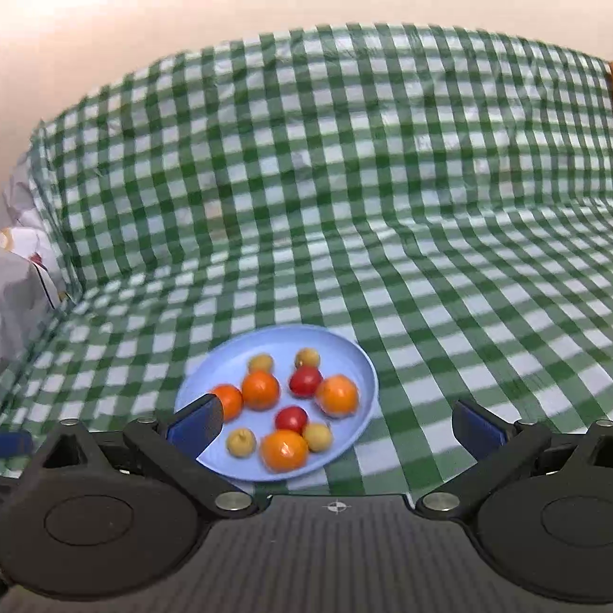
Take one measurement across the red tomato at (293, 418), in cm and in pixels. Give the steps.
Actual size: about 2.9 cm
Edges: (275, 415), (307, 421)
Size in pixels = sqrt((307 - 275)^2 + (421 - 415)^2) = 33 px
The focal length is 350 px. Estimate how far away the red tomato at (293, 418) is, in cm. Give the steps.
Distance from the camera = focal length * actual size / size in pixels = 350 * 2.9 / 33 = 30.8 cm
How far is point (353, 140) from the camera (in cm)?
62.1
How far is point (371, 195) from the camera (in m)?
0.669
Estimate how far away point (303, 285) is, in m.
0.527
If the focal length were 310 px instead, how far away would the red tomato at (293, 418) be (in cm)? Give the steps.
Distance from the camera = focal length * actual size / size in pixels = 310 * 2.9 / 33 = 27.2 cm
